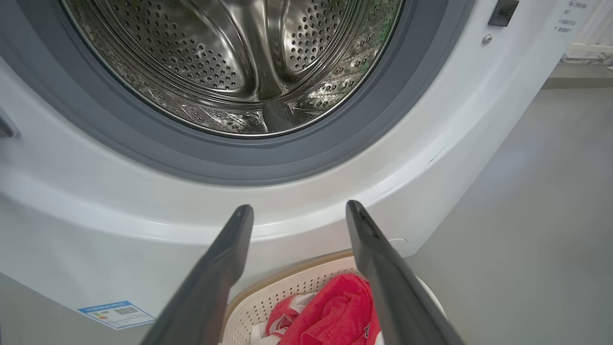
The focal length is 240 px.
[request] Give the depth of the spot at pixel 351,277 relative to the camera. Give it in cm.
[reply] 34.3cm.
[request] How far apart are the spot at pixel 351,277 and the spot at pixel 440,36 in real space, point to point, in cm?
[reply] 31.5cm.
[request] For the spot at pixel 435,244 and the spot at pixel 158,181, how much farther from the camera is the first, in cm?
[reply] 30.8cm.
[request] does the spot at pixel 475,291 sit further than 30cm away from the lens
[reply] Yep.
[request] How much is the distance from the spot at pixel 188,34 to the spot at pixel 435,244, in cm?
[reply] 63.1cm.
